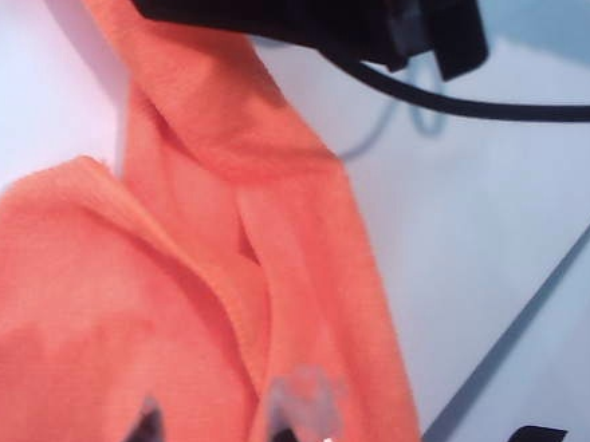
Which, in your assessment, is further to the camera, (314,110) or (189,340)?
(314,110)

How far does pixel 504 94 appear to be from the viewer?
0.340 m

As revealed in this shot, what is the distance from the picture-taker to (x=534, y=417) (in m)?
0.318

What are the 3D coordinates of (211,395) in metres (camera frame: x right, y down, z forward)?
(-0.027, 0.057, 0.201)

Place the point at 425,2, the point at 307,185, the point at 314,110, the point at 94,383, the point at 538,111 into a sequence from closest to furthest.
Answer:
the point at 425,2, the point at 94,383, the point at 307,185, the point at 314,110, the point at 538,111

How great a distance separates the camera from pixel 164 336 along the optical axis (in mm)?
203

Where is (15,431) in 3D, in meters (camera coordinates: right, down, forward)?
(-0.084, 0.063, 0.184)

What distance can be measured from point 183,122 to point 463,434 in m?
0.197

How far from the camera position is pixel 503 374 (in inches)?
12.31

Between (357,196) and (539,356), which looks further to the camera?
(539,356)

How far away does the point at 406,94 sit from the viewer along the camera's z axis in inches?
12.01

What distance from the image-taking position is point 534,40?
1.180 feet

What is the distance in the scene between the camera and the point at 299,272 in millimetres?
231

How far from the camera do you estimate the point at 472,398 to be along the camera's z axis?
301 mm

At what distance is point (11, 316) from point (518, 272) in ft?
0.800

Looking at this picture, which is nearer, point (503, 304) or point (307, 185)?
point (307, 185)

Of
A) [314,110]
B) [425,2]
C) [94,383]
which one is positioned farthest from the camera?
[314,110]

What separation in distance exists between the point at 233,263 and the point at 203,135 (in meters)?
0.047

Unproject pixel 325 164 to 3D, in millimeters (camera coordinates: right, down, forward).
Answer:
(11, -20, 216)

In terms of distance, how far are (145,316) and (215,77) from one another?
84 mm

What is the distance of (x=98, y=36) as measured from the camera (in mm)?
232

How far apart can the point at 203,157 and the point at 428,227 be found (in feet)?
0.418

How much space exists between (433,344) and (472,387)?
0.033 m
